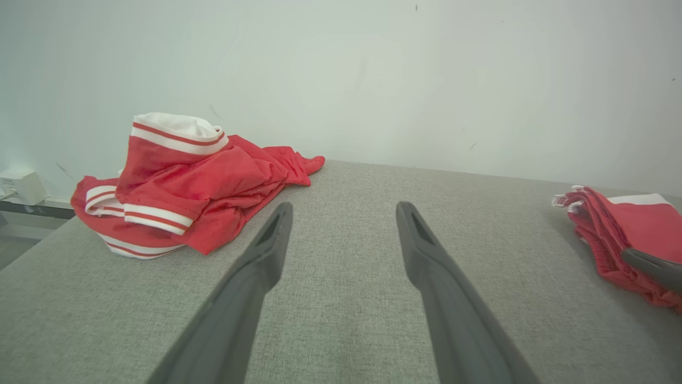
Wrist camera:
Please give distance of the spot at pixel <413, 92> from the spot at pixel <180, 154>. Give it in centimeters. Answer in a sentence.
The segment joining the spot at pixel <413, 92> and the spot at pixel <180, 154> has a length of 45.5 cm.
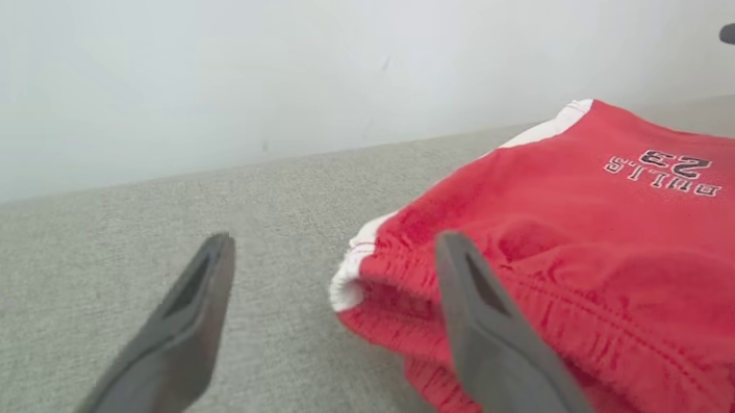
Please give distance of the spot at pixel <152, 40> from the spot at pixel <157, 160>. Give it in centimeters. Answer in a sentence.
The segment joining the spot at pixel <152, 40> and the spot at pixel <157, 160> has a length of 10.5 cm.
